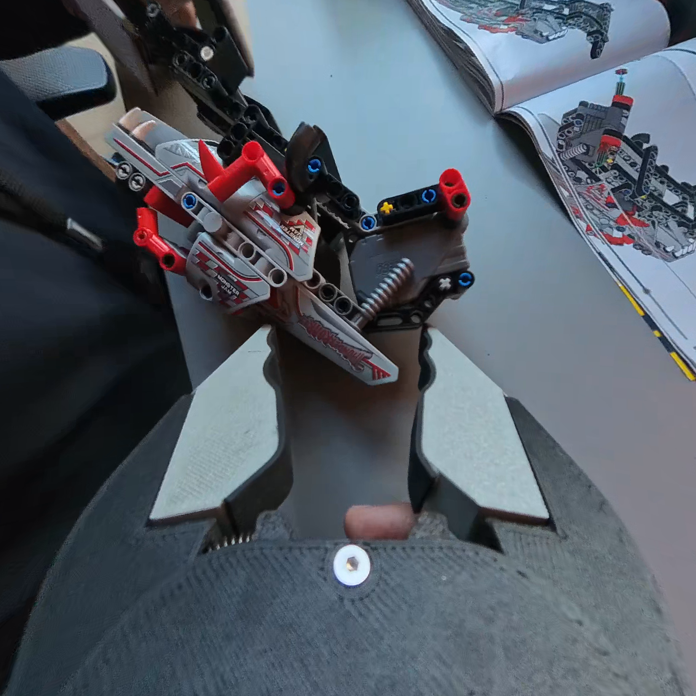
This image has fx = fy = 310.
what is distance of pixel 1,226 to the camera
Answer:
It's roughly 13.7 cm from the lens.
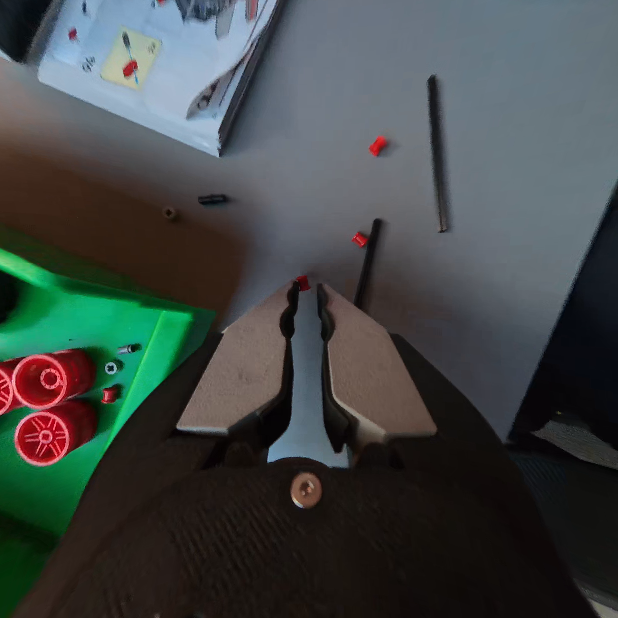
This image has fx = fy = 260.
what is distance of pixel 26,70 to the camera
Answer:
It's roughly 16.7 cm from the lens.
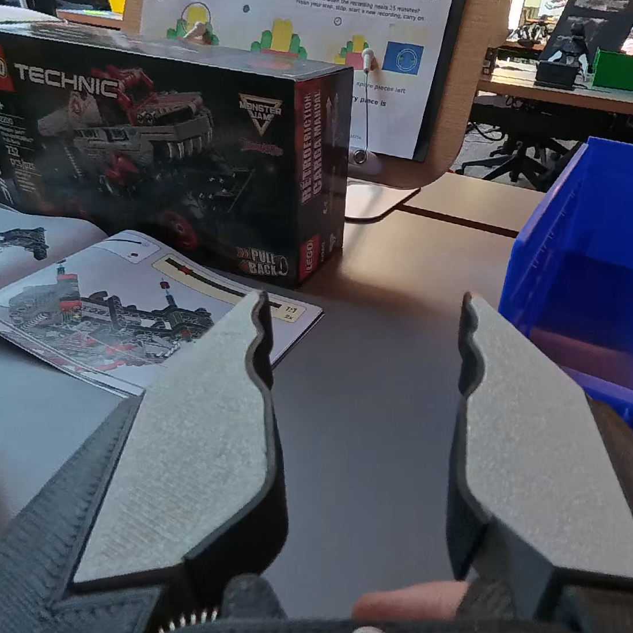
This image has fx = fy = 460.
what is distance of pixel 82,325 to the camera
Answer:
It's roughly 30.1 cm from the lens.
